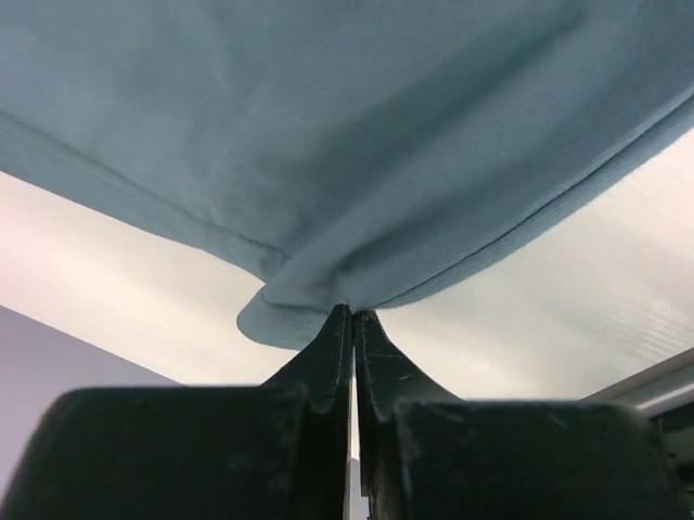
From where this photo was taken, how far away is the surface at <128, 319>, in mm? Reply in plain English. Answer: Approximately 284 mm.
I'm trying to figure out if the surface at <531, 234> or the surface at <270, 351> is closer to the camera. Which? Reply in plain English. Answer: Pretty sure it's the surface at <531, 234>.
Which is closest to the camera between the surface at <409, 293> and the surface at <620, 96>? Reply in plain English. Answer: That's the surface at <620, 96>.
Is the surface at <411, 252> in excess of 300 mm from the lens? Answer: No
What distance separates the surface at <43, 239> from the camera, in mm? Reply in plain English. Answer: Maybe 241 mm.
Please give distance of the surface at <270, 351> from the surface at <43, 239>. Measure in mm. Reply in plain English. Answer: roughly 145 mm
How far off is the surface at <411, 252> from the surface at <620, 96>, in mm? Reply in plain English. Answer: I get 70 mm.
